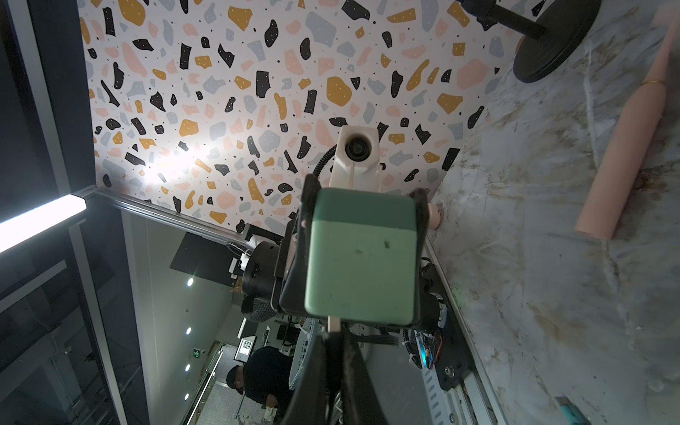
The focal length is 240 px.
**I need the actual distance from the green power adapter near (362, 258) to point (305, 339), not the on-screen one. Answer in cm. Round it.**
~86 cm

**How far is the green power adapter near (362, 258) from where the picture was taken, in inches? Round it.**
It's roughly 3 in from the lens.

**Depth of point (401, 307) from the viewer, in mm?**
Estimated at 86 mm.

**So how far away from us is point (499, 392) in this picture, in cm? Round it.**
Around 27 cm.

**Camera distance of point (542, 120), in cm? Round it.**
I'd say 33 cm.

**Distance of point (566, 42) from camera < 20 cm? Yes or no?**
No

